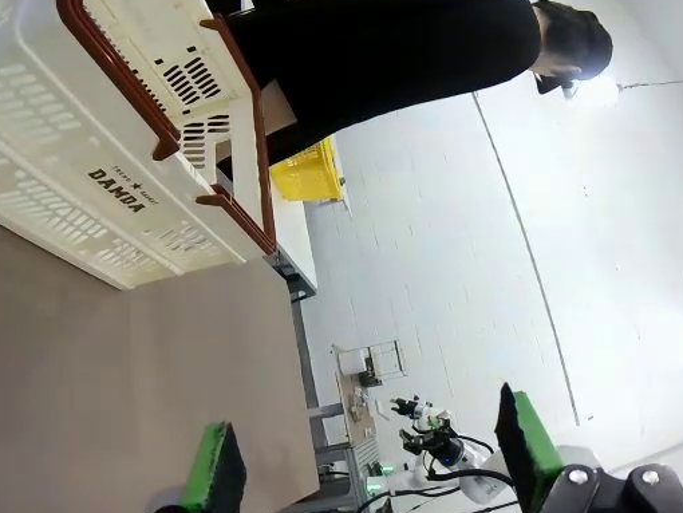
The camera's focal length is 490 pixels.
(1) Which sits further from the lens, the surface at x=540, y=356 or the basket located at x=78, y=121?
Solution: surface at x=540, y=356
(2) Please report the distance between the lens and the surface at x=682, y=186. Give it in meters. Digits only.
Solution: 3.66
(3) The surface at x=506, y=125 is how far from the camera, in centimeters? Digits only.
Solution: 433
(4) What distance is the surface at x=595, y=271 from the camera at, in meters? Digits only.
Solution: 3.79
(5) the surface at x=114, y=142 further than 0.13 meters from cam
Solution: yes
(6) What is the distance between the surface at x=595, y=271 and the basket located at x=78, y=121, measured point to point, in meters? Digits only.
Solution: 4.22
